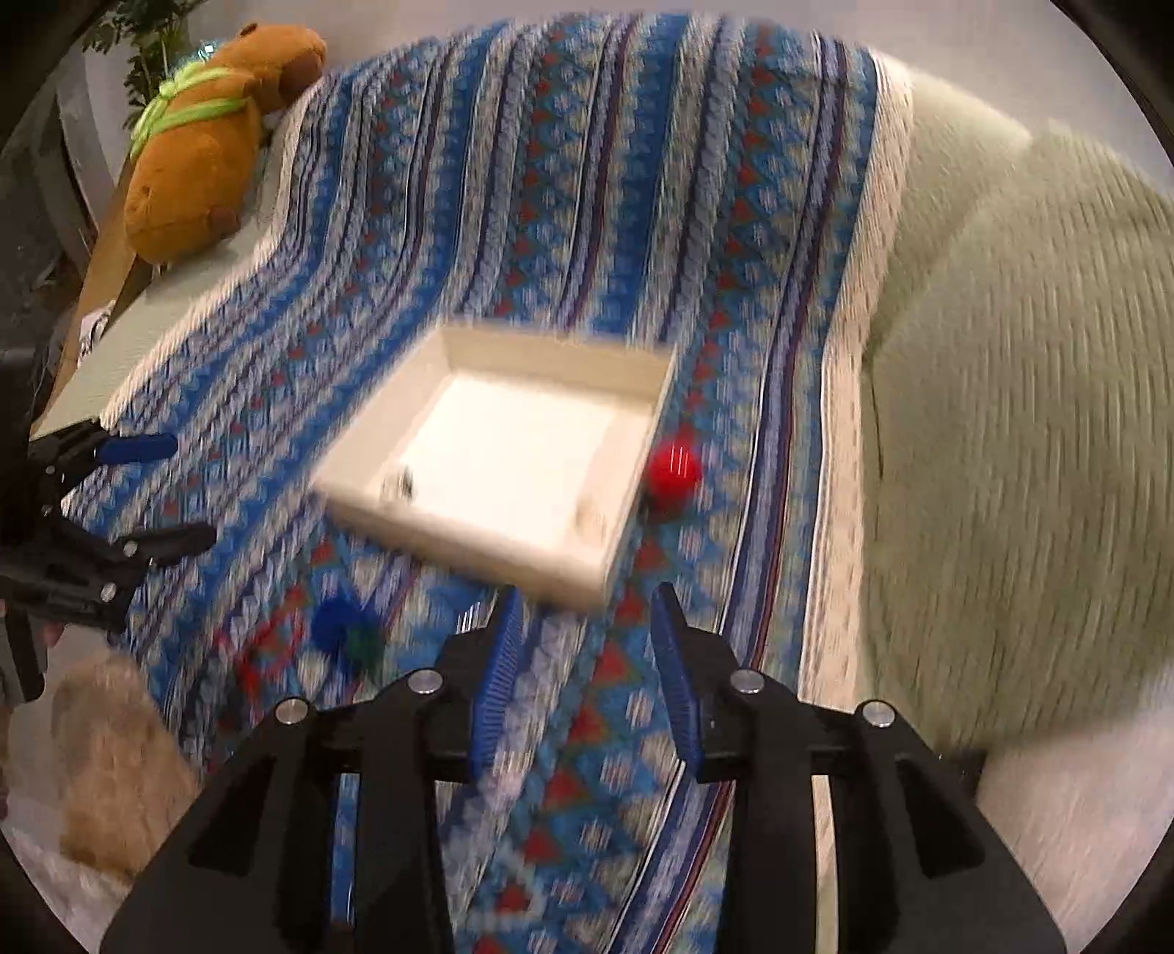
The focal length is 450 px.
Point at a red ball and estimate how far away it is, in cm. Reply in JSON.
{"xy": [674, 465], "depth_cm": 25.6}
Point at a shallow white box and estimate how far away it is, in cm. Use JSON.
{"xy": [499, 452], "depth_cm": 32.2}
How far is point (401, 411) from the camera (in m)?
0.328
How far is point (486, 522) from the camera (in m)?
0.288
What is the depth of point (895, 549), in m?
0.223
